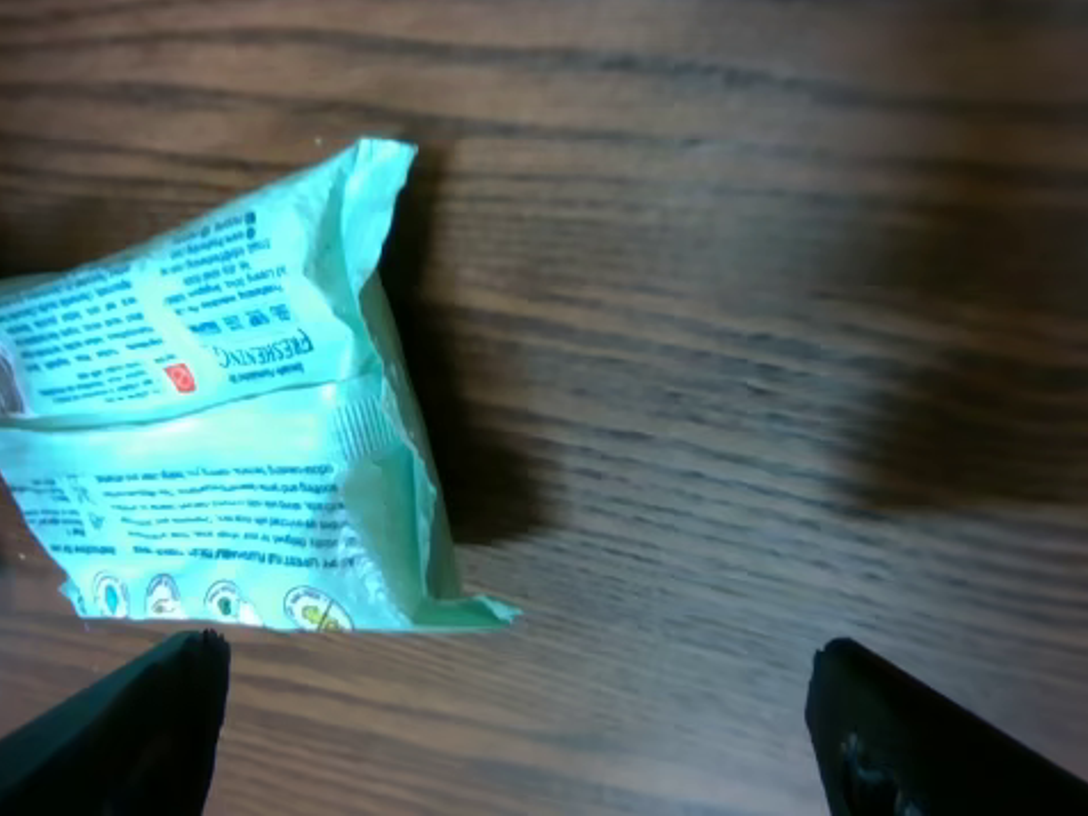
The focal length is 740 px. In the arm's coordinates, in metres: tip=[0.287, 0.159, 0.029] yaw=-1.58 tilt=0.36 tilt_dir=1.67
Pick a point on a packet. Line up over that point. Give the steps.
Packet: at (186, 371)
Going straight down, the gripper lands at: (600, 512)
Error right in the picture ≈ -0.064 m
Error up in the picture ≈ 0.025 m
Picture right, in the arm's axes = (cos(yaw), sin(yaw)) = (cos(-1.58), sin(-1.58)) = (-0.009, -1.000)
Picture up, in the arm's axes = (-sin(yaw), cos(yaw)) = (1.000, -0.009)
Move = error right × picture right + error up × picture up = -0.064 × (-0.009, -1.000) + 0.025 × (1.000, -0.009) = (0.026, 0.064) m
Target = tip + move = (0.287, 0.159) + (0.026, 0.064) = (0.313, 0.223) m
Length of the move = √(0.026² + 0.064²) = 0.069 m
Lined up already (within 0.02 m)? 0.069 ≥ 0.02, so no
